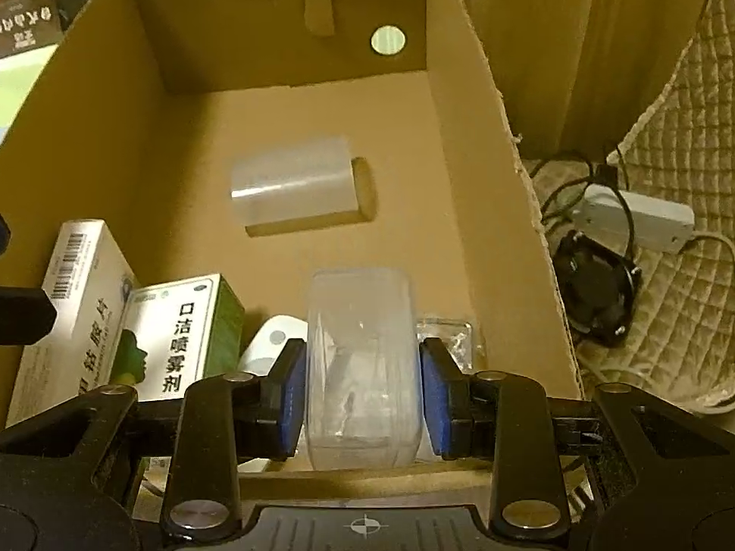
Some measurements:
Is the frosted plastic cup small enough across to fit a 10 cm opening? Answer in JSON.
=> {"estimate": true}
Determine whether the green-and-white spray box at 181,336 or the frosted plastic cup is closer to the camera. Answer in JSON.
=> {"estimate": "green-and-white spray box"}
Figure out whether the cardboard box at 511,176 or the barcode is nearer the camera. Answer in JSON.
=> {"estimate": "cardboard box"}
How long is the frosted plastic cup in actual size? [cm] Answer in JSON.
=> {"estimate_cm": 7.1}
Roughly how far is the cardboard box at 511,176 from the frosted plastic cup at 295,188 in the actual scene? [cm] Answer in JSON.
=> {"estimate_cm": 16.0}
